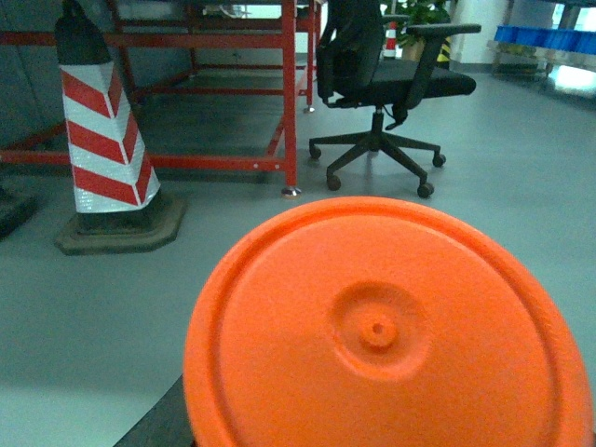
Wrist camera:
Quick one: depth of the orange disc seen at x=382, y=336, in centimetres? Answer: Close to 7.0 centimetres.
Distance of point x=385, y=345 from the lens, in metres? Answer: Somewhere near 0.070 metres.
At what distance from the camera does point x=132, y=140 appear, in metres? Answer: Maybe 1.153 metres.
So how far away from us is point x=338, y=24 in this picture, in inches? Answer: The camera is 56.4 inches from point x=338, y=24.
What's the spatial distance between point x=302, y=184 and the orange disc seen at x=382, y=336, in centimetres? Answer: Approximately 153.4 centimetres.
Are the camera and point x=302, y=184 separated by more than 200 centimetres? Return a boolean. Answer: false
